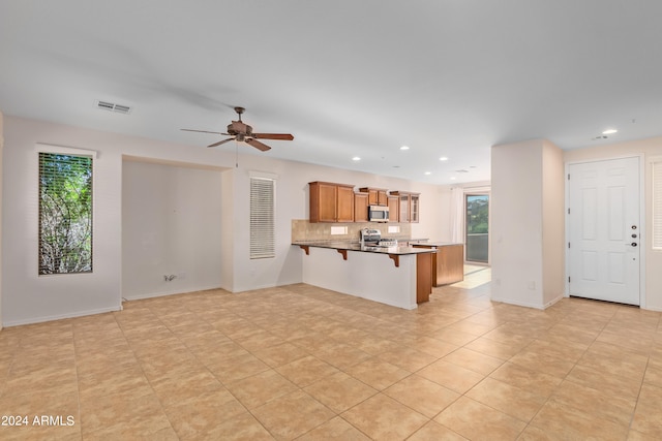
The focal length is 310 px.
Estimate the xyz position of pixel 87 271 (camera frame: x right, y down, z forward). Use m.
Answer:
(-3.51, 0.73, 4.44)

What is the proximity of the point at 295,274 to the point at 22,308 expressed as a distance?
4236 millimetres

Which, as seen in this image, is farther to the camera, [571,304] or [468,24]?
[571,304]

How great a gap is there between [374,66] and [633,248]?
5.17 metres

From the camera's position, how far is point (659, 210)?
181 inches

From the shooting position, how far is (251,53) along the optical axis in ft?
8.07

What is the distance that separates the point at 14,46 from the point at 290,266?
16.8 feet

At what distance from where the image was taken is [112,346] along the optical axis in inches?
130

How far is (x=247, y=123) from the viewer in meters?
4.13

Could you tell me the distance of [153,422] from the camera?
2.02 meters

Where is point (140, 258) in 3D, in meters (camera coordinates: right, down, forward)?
(-3.33, 0.67, 5.37)

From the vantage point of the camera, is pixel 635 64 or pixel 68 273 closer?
pixel 635 64

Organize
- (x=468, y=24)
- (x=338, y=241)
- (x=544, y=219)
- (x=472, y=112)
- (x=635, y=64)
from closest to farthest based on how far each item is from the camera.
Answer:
(x=468, y=24), (x=635, y=64), (x=472, y=112), (x=544, y=219), (x=338, y=241)

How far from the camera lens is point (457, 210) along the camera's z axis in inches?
390

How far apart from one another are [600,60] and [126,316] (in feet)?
19.7

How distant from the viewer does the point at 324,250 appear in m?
6.34

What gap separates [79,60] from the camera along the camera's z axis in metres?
2.57

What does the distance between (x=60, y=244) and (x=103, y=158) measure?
1334 millimetres

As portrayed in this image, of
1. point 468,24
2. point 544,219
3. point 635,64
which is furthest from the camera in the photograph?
point 544,219

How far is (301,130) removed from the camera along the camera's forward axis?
14.7ft

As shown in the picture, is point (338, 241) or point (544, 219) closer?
point (544, 219)

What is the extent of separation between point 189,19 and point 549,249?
5.57m

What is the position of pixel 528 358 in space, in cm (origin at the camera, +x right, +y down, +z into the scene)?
(189, 133, 296)
